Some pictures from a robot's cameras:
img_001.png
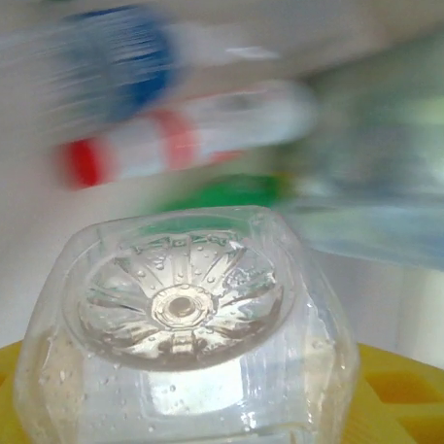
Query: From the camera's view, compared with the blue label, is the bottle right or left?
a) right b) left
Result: a) right
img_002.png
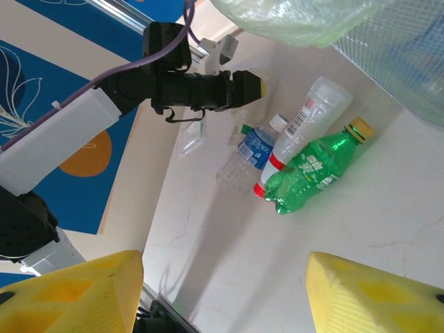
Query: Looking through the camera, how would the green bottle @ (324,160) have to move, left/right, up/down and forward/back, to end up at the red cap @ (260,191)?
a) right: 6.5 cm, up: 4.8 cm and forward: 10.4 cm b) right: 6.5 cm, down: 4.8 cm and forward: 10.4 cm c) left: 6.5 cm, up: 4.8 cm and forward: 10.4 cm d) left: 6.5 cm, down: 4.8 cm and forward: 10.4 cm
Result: d) left: 6.5 cm, down: 4.8 cm and forward: 10.4 cm
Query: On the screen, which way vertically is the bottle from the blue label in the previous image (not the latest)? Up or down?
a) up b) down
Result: b) down
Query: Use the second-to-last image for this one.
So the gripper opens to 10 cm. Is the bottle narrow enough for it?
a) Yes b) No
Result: a) Yes
